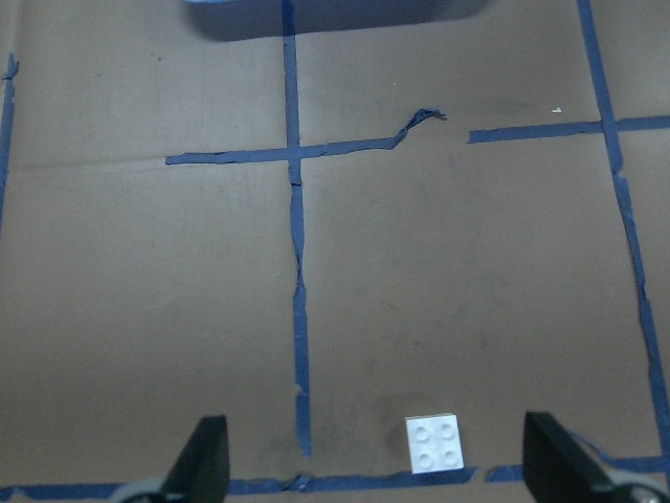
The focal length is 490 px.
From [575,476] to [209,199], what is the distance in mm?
315

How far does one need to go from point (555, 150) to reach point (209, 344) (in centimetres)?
29.1

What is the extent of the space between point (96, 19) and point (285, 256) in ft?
0.894

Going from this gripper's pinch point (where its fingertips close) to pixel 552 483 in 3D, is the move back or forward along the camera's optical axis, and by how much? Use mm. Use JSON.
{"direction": "back", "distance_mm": 34}

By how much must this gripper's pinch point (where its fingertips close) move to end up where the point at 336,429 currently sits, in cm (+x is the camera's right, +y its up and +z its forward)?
(-1.2, -6.2, 17.0)

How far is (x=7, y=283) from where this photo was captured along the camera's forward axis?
370 millimetres

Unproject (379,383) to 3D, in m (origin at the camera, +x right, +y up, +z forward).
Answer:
(0.029, -0.090, 0.335)

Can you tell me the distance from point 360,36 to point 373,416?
294 mm

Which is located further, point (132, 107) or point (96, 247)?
point (132, 107)

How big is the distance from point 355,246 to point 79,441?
0.238 m

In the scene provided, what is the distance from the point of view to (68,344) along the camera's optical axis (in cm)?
35.6

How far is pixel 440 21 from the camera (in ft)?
1.293

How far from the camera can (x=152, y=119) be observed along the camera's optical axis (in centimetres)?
39.2

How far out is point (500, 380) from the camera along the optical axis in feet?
1.081

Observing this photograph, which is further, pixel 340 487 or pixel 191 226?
pixel 191 226

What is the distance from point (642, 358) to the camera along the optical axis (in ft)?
1.069

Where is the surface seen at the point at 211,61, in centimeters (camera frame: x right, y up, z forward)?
(-10.3, 15.6, 40.0)

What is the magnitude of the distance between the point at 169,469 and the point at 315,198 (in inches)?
8.49

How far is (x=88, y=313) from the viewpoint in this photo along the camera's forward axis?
1.180 ft

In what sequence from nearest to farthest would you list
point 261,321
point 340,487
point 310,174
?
point 340,487
point 261,321
point 310,174

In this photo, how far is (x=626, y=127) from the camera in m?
0.363

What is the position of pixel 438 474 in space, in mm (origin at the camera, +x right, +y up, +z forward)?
(66, -146, 319)

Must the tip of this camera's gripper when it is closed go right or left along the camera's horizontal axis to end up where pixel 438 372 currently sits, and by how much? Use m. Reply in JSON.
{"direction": "right", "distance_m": 0.057}

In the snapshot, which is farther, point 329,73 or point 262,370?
point 329,73

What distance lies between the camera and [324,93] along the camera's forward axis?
38.7 centimetres

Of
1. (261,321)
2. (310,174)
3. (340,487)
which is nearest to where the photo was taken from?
(340,487)

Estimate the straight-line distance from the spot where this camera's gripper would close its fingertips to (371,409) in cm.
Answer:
17.8
